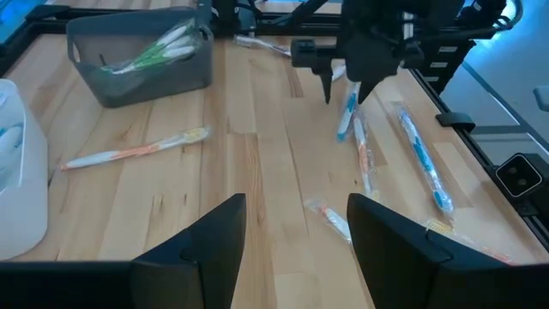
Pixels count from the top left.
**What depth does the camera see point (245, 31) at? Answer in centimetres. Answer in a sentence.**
The estimated depth of point (245, 31) from the camera is 57.2 centimetres.

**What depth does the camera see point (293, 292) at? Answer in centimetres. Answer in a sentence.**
The estimated depth of point (293, 292) from the camera is 27.0 centimetres.

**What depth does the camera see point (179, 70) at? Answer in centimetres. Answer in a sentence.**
The estimated depth of point (179, 70) from the camera is 42.9 centimetres.

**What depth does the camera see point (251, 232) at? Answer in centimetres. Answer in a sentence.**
The estimated depth of point (251, 232) from the camera is 30.8 centimetres.

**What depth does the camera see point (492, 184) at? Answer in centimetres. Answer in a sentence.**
The estimated depth of point (492, 184) from the camera is 37.9 centimetres.

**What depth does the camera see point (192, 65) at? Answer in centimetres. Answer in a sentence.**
The estimated depth of point (192, 65) from the camera is 43.4 centimetres.

